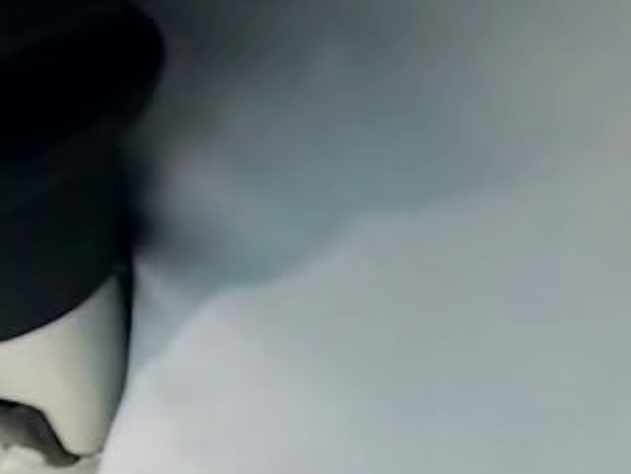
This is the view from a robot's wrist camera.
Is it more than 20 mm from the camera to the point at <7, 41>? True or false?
True
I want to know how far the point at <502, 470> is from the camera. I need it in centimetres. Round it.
~9 cm
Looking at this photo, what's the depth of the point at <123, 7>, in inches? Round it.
~3 in
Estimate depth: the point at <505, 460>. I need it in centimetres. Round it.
~9 cm
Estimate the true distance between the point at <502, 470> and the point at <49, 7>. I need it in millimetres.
~83 mm
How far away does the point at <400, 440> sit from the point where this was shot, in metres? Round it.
~0.09 m
